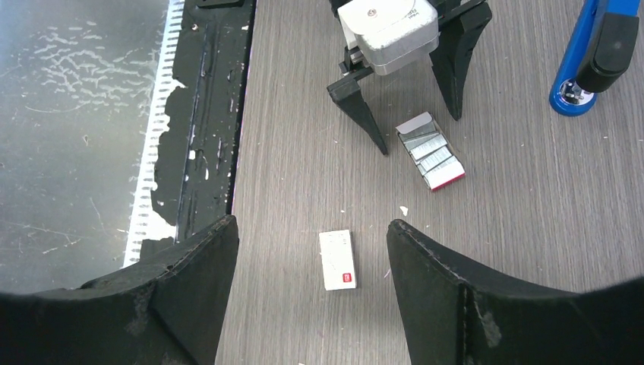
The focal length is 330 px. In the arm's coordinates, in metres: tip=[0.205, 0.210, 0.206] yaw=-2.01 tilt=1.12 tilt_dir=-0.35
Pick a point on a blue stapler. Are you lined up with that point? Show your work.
Blue stapler: pixel (598, 56)
Going straight down, the gripper lands at: (348, 247)
Offset right in the image ≈ 0.212 m
Offset up in the image ≈ 0.145 m
Image right, in the arm's axes = (cos(yaw), sin(yaw)) = (cos(-2.01), sin(-2.01)) = (-0.425, -0.905)
Image up, in the arm's axes = (-sin(yaw), cos(yaw)) = (0.905, -0.425)
Move = offset right × image right + offset up × image up = 0.212 × (-0.425, -0.905) + 0.145 × (0.905, -0.425) = (0.041, -0.253) m
Target = tip + move = (0.205, 0.210) + (0.041, -0.253) = (0.246, -0.043) m
Length of the move = √(0.041² + (-0.253)²) = 0.256 m
Lined up (within 0.02 m)? 0.256 ≥ 0.02, so no
